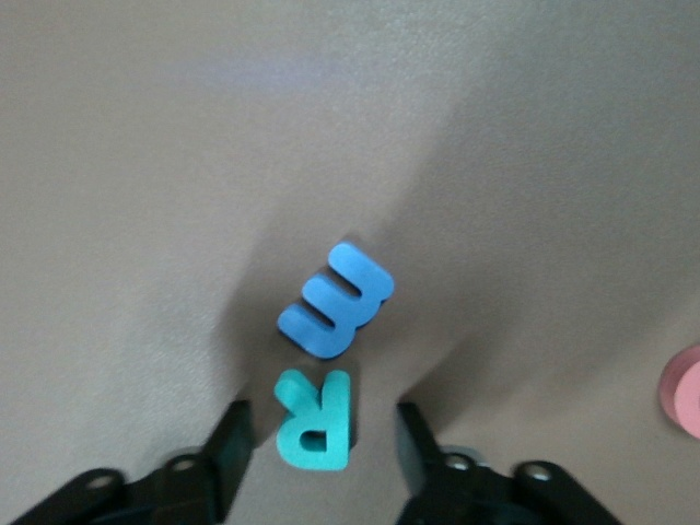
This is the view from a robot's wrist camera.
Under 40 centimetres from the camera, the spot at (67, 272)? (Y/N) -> Y.
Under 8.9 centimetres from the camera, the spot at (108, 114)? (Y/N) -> N.
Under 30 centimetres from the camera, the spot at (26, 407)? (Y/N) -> Y.
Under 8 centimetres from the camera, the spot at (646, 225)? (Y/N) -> N.
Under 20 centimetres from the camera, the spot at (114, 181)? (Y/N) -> Y.
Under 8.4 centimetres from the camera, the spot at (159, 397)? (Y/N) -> N.
